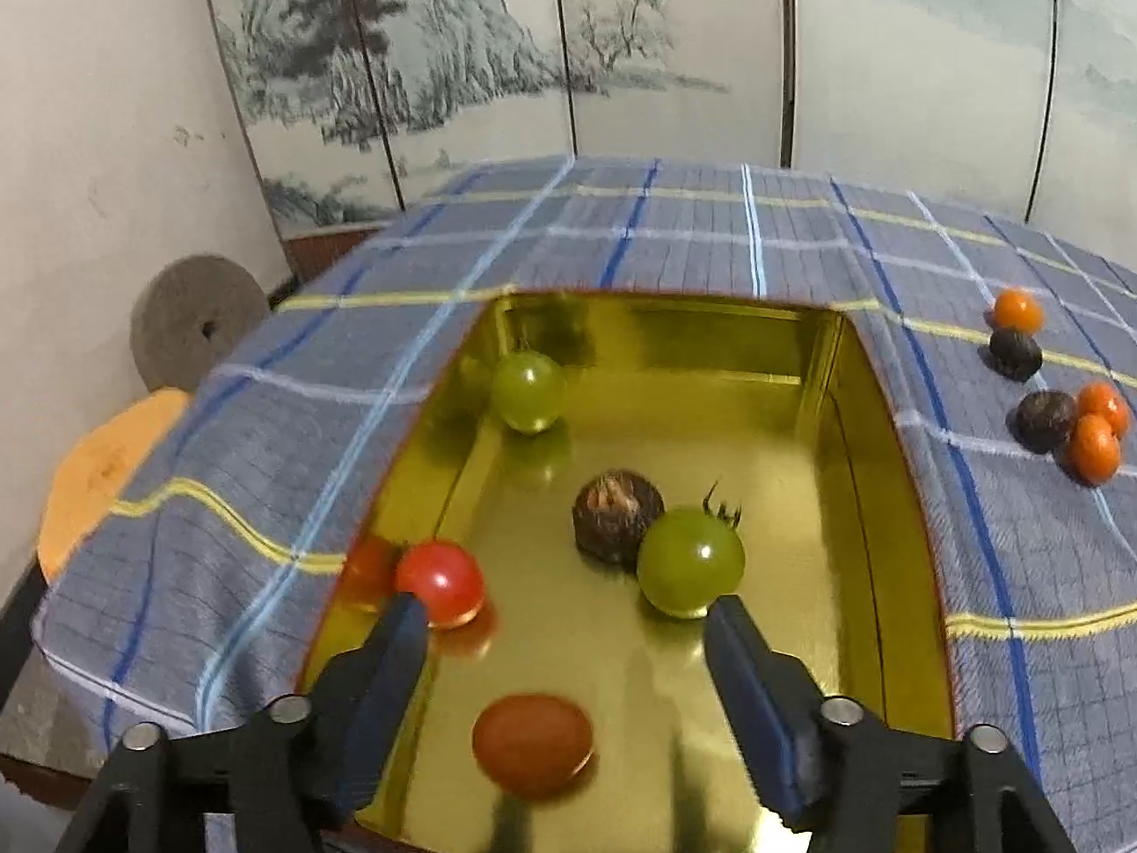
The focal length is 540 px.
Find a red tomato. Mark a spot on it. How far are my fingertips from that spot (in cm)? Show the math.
Where the fingertips would meet: at (561, 600), depth ~ 13.1 cm
Red tomato: at (440, 573), depth ~ 17.5 cm
Forward = object depth - fingertip depth = 17.5 - 13.1 = 4.4 cm
Right of the fingertips ~ -4.0 cm
Down from the fingertips ~ 0.3 cm
Distance = sqrt(forward**2 + right**2 + down**2) = sqrt(4.4**2 + (-4.0)**2 + 0.3**2) = 6.0 cm
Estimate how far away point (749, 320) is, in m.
0.243
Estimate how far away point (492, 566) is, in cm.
20.7
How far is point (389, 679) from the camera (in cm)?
8.9
